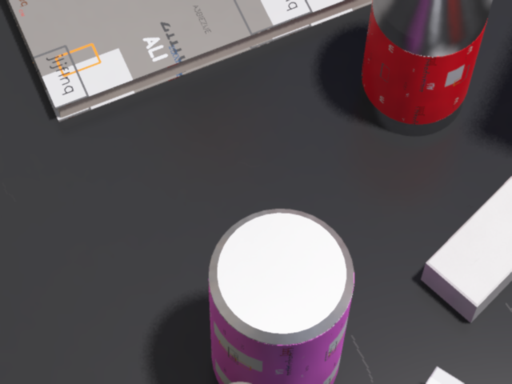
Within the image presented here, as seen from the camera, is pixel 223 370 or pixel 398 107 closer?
pixel 223 370

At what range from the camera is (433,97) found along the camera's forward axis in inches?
33.49

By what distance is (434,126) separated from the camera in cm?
88.5

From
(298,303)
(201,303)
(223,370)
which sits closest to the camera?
(298,303)

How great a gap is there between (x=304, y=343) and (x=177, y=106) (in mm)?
221

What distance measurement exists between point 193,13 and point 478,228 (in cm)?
20.2

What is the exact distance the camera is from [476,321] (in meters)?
0.849

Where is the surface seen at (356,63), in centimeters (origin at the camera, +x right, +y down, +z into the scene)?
(5.7, -7.2, 91.1)

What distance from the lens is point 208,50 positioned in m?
0.894

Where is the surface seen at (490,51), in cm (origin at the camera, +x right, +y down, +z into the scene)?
(13.3, -7.9, 91.5)

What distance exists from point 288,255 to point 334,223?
0.143m

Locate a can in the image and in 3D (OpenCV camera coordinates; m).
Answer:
(279,300), at (0.011, 0.048, 0.723)

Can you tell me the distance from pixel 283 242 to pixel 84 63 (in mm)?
211

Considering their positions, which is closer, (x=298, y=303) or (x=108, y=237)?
(x=298, y=303)

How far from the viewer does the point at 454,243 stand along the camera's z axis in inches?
33.02

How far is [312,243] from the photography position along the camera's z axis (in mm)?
734

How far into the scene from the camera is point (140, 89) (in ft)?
2.958

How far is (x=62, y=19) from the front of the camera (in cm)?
90.1
